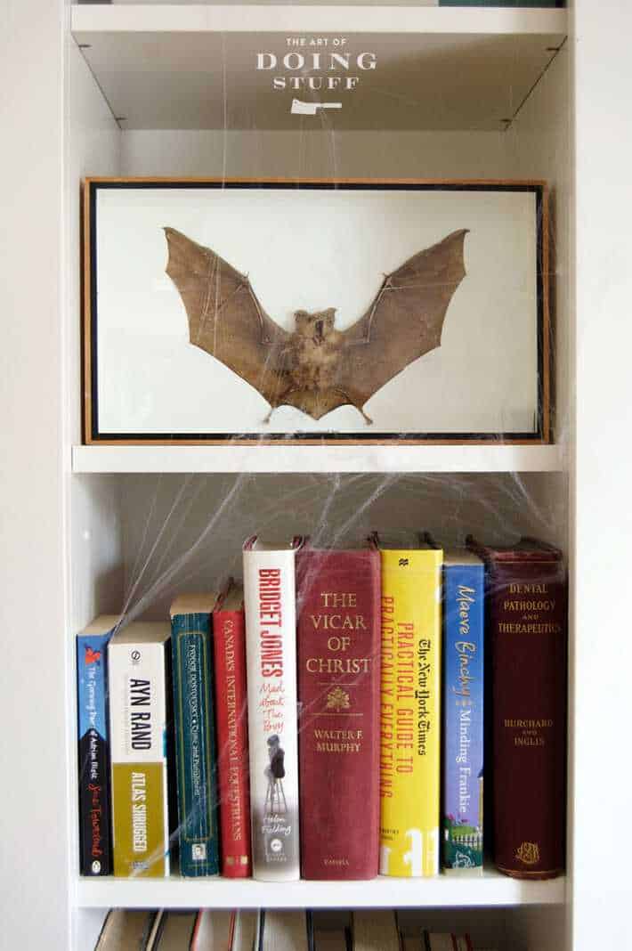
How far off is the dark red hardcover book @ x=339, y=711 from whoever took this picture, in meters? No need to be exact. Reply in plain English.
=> Relative to the camera, the dark red hardcover book @ x=339, y=711 sits at a depth of 0.89 m.
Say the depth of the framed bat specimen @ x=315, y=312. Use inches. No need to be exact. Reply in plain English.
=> The estimated depth of the framed bat specimen @ x=315, y=312 from the camera is 36 in.
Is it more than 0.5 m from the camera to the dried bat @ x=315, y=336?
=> yes
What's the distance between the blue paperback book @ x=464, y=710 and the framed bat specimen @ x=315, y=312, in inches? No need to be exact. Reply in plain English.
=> distance from the blue paperback book @ x=464, y=710 to the framed bat specimen @ x=315, y=312 is roughly 12 in
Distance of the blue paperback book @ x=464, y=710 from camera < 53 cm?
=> no
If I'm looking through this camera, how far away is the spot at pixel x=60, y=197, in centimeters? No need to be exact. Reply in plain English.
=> In camera coordinates, the spot at pixel x=60, y=197 has a depth of 87 cm.
